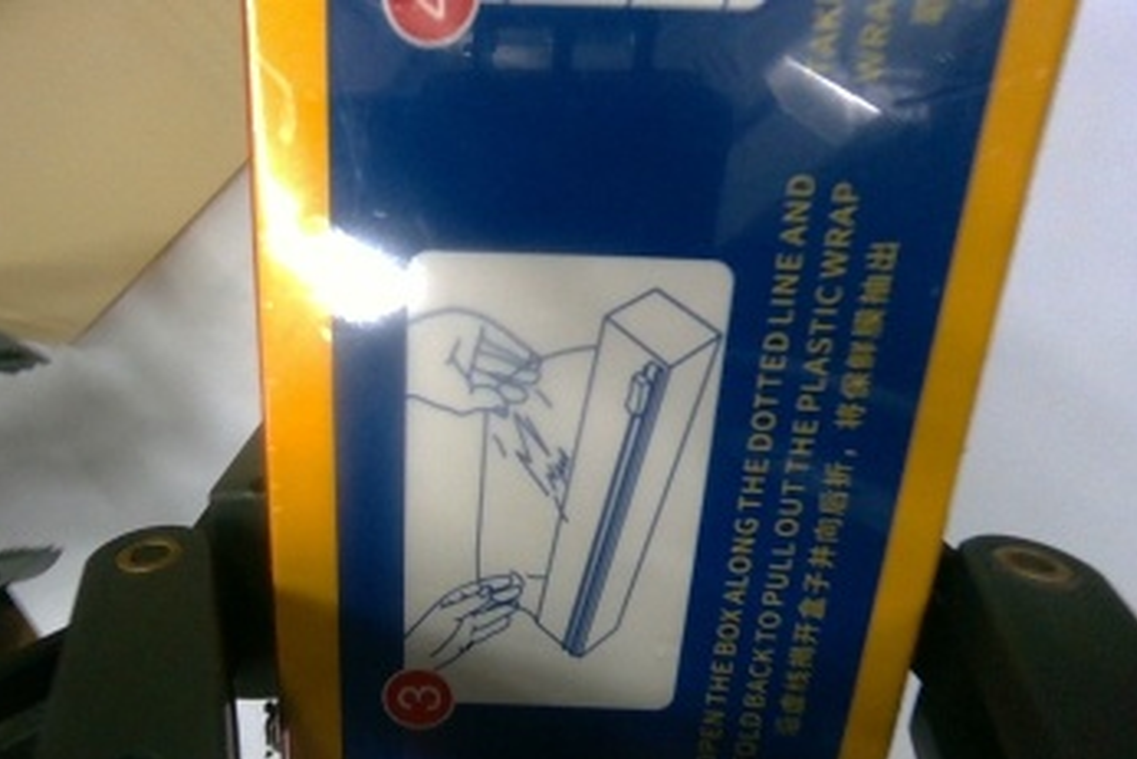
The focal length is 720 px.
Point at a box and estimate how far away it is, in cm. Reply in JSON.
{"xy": [635, 218], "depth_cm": 6.1}
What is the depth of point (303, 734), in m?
0.07
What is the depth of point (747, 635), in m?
0.07
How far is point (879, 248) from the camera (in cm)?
6.1
